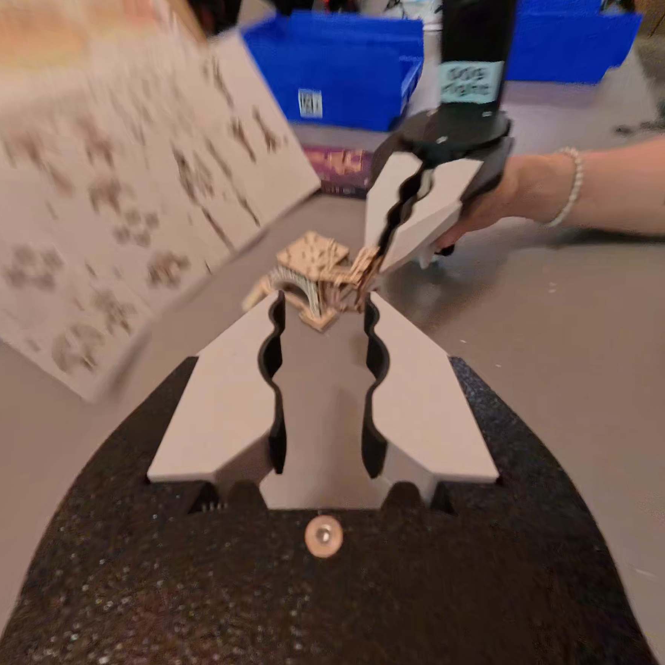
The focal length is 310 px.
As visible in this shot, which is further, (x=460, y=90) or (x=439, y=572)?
(x=460, y=90)

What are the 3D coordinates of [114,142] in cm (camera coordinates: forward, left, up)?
(23.9, 17.6, 15.2)

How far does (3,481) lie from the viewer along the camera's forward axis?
0.657 feet

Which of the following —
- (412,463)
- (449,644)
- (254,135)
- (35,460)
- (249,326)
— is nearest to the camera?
(449,644)

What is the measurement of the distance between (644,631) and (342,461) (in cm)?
16.4

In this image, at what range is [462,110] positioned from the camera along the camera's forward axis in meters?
0.226

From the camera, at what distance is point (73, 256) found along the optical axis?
218 mm

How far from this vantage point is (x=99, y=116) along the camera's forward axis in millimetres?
232

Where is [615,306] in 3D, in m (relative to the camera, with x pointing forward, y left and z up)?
(0.274, -0.250, 0.023)

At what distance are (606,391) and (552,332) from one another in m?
0.056

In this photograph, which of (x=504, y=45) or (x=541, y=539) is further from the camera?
(x=504, y=45)

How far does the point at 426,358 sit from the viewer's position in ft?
0.312

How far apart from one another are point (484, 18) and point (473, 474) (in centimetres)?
24.4

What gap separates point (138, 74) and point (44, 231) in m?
0.161

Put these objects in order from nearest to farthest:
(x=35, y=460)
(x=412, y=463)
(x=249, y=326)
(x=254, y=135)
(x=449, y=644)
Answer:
(x=449, y=644) → (x=412, y=463) → (x=249, y=326) → (x=35, y=460) → (x=254, y=135)

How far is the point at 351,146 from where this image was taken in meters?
0.465

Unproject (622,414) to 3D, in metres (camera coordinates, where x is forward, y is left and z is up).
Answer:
(0.217, -0.201, -0.057)

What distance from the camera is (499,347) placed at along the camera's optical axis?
9.92 inches

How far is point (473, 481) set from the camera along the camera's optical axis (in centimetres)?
6.3

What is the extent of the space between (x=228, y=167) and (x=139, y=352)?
207 mm

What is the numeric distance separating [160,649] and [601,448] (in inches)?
10.22

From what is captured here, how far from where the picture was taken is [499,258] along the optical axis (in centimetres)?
31.4

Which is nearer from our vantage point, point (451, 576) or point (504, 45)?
point (451, 576)
